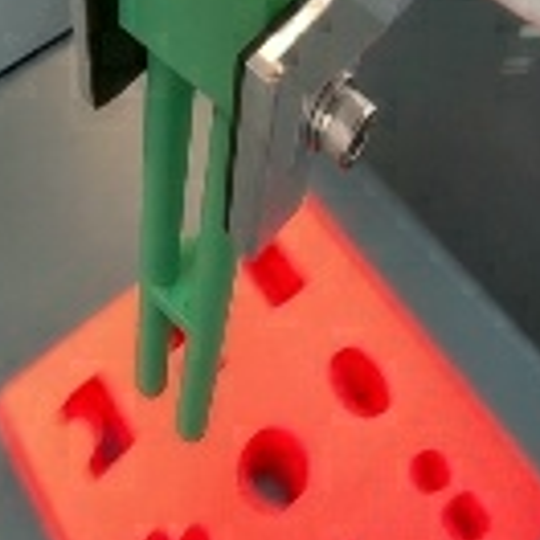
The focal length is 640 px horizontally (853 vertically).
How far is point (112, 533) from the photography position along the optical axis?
1.087 ft

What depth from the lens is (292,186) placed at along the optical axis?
0.431ft

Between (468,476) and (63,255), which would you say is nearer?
(468,476)

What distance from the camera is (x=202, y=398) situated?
0.720 ft

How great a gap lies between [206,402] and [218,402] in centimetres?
15.3

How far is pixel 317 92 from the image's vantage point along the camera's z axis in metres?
0.118

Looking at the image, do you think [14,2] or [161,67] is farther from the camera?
[14,2]

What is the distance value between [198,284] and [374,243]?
33.7cm

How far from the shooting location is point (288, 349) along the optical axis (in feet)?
1.301

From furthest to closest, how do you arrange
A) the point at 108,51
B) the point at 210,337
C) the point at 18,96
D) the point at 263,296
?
the point at 18,96 > the point at 263,296 > the point at 210,337 > the point at 108,51

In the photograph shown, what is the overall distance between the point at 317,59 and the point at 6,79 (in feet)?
1.605

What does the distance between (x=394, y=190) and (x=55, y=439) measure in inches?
12.00

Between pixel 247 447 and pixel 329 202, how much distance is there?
196 mm

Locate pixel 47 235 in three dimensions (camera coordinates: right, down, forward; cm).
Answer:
(-16.9, -2.0, 46.6)

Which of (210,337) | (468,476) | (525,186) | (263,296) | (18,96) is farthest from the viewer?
(18,96)

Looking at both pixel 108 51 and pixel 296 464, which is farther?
pixel 296 464

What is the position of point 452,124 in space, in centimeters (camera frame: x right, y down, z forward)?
(12.3, -7.5, 46.6)

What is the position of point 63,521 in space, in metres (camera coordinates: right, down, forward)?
(-0.110, 0.102, 0.329)

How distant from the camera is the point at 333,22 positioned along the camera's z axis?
0.113m

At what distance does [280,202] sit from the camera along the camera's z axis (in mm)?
131

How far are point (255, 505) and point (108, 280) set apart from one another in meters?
0.177

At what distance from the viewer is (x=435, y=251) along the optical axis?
50.9 centimetres

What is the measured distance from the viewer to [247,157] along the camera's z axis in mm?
120
